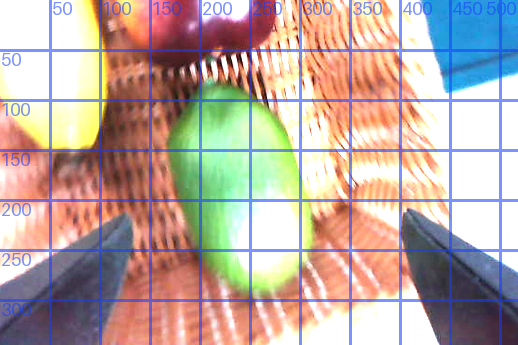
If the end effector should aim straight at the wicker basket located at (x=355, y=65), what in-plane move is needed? 3.8 cm right and 2.8 cm up, then it's aligned.
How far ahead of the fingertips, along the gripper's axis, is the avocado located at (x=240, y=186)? That'd be 3.2 cm.
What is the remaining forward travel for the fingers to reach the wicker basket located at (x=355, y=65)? Roughly 8.3 cm.
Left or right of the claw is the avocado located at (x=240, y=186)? Looks like left.
